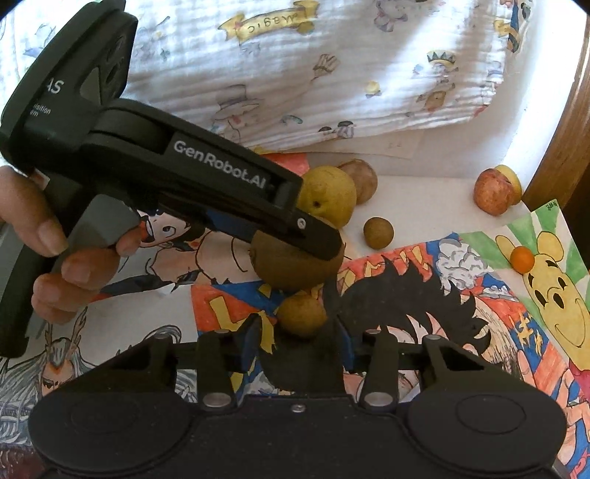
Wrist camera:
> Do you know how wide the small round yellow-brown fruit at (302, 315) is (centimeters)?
2.8
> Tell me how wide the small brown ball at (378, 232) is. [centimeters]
2.6
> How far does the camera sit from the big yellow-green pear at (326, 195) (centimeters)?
20.7
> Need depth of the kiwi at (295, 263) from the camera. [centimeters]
16.3
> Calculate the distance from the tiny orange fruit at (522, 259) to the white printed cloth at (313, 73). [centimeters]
29.1
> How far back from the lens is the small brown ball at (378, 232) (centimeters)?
22.6
